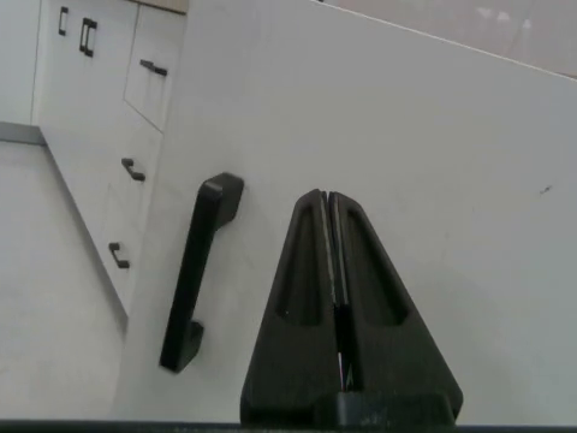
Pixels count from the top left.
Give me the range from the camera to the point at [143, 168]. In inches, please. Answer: That's 34.4 inches.
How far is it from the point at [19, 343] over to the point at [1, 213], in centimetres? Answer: 72.7 centimetres or so.
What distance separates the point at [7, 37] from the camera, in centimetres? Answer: Approximately 165.1 centimetres.
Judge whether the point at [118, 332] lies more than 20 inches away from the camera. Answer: Yep
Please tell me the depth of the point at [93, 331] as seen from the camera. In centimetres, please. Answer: About 102.6 centimetres from the camera.
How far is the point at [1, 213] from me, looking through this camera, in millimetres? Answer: About 1439 millimetres.
